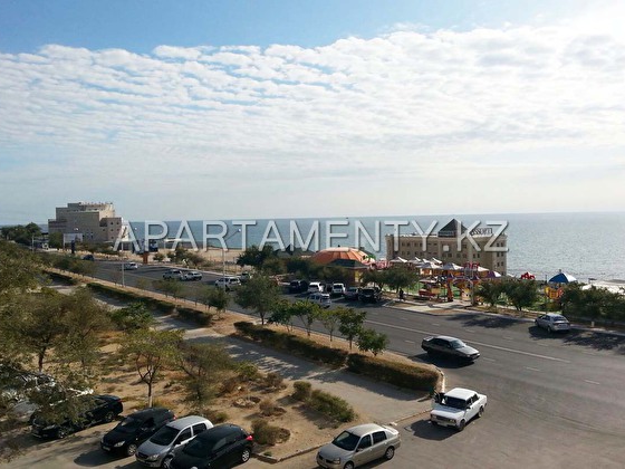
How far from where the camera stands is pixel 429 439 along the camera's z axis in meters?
18.3

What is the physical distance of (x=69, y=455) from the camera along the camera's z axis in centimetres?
1764

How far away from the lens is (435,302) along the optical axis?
49219 mm

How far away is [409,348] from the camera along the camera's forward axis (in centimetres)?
3158

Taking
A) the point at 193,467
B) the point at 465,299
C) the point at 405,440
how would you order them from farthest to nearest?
the point at 465,299, the point at 405,440, the point at 193,467

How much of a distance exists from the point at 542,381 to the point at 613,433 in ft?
19.4

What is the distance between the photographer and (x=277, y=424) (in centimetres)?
2003

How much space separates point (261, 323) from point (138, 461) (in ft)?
70.4

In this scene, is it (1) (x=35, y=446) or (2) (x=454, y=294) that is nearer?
(1) (x=35, y=446)

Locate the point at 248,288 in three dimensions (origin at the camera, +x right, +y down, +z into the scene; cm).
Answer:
(-432, 365, 3641)

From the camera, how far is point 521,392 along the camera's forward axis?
75.5 feet

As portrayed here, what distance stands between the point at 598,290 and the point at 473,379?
675 inches

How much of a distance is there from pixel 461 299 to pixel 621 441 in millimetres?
33102

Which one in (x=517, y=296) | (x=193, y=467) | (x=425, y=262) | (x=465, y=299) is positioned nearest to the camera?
(x=193, y=467)

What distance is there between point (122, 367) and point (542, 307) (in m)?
33.3

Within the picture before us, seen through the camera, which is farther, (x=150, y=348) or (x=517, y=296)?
(x=517, y=296)

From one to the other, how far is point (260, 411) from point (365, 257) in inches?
2253

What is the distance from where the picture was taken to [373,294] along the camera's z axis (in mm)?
49142

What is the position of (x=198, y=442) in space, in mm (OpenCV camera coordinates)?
(-3479, 6337, 16466)

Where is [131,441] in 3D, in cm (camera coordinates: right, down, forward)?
(-587, 671, 1755)

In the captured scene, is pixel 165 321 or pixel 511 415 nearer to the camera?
pixel 511 415

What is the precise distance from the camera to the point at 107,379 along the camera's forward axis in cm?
2632

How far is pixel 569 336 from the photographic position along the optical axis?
3340 centimetres
